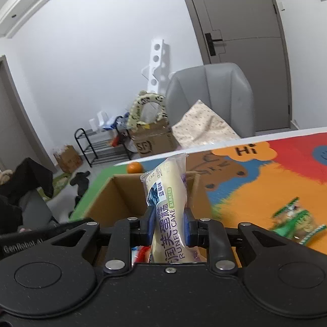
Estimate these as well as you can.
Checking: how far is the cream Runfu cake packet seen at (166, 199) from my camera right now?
13.5cm
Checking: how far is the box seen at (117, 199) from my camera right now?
32.7cm
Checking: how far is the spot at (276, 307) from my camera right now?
3.2cm
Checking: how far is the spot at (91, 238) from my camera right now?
7.7cm
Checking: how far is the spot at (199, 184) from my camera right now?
24.8cm
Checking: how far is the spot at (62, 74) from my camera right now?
186.9cm
